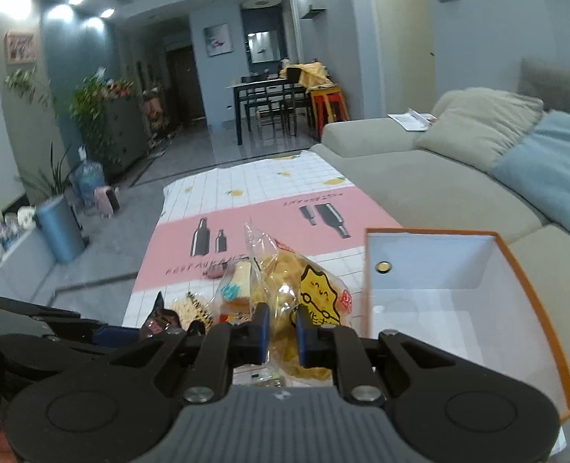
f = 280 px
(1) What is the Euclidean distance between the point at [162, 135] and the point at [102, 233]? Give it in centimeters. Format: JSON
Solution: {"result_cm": 334}
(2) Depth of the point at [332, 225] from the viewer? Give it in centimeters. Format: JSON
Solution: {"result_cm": 62}
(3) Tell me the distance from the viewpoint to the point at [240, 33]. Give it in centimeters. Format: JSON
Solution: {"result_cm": 398}
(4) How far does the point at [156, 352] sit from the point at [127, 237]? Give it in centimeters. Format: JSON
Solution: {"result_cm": 177}
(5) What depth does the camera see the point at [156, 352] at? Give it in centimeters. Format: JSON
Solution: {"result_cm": 8}
